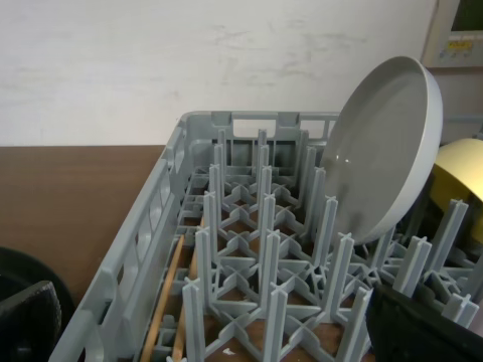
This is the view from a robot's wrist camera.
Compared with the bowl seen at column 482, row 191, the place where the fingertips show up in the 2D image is lower.
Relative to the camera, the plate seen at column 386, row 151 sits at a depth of 0.31m.
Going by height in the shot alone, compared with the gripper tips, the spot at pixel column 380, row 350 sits lower.
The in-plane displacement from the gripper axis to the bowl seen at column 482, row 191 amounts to 0.22m right and 0.05m down.
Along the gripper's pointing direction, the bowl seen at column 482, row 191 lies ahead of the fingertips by 0.16m.
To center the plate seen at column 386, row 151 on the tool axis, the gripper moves 0.17m right and 0.03m down.
